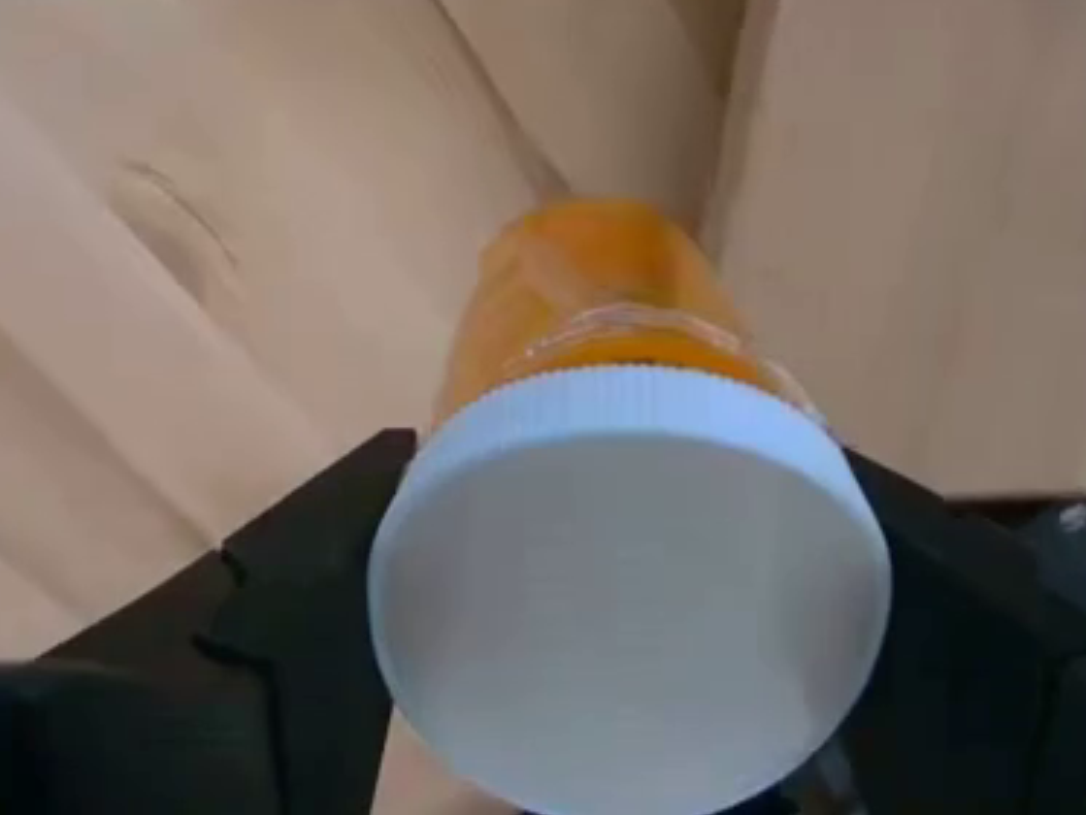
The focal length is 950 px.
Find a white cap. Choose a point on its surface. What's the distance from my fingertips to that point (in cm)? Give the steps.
Where the fingertips would meet: pixel (607, 464), depth ≈ 10.9 cm
White cap: pixel (630, 583), depth ≈ 7.5 cm
Forward = object depth - fingertip depth = 7.5 - 10.9 = -3.4 cm
Right of the fingertips ≈ -0.1 cm
Down from the fingertips ≈ 0.4 cm
Total distance = √(forward² + right² + down²) = √((-3.4)² + (-0.1)² + 0.4²) = 3.4 cm
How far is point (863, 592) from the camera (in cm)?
7.5
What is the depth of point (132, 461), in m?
0.25
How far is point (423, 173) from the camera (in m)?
0.23
